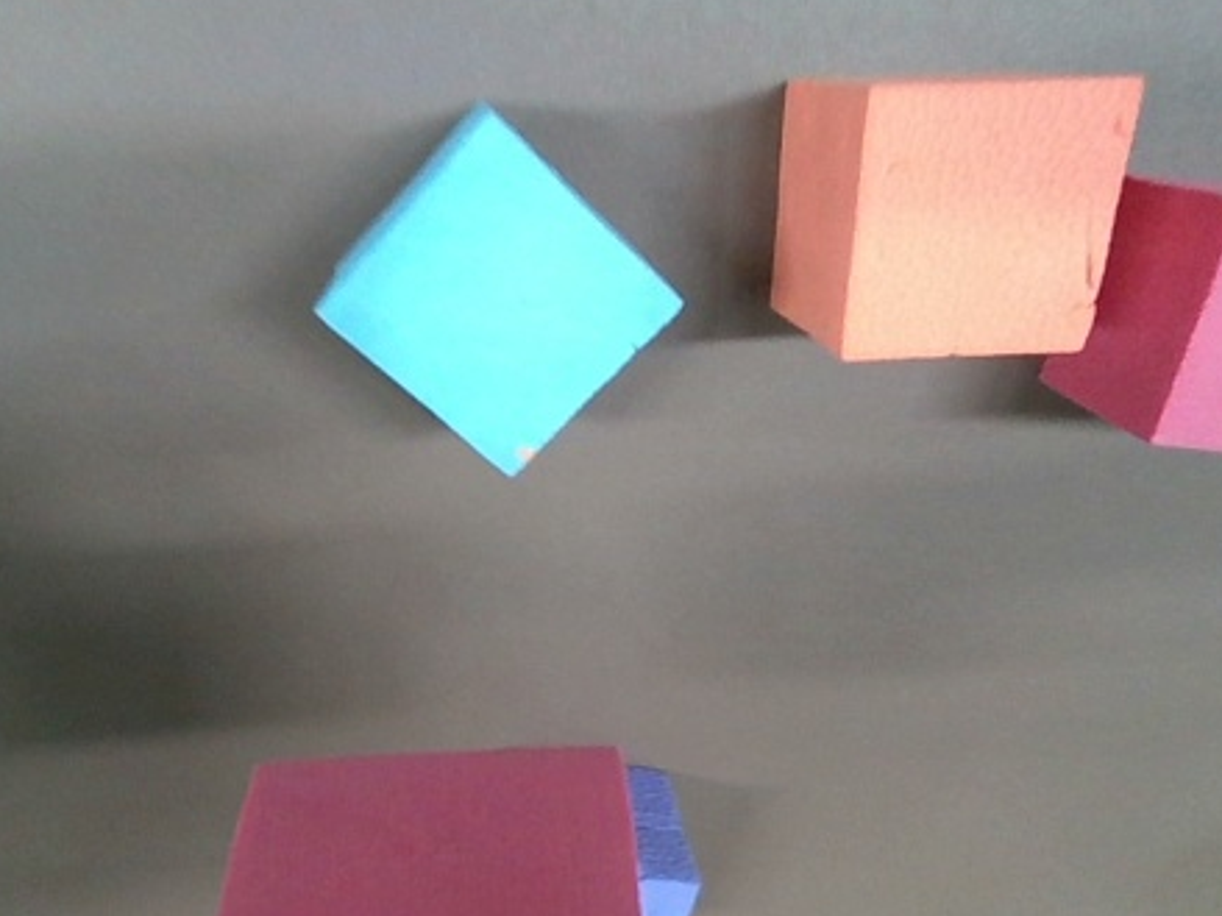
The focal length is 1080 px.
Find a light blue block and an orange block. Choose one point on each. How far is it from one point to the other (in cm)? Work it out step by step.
Light blue block: pixel (488, 288), depth ≈ 24.2 cm
Orange block: pixel (945, 210), depth ≈ 23.5 cm
Difference in the image plane ≈ 10.2 cm
Depth difference = 24.2 - 23.5 = 0.7 cm
Distance = √(difference in the image plane² + depth difference²) = √(10.2² + 0.7²) = 10.2 cm
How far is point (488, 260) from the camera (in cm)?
23.9
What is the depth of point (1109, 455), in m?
0.330
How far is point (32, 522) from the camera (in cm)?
32.5
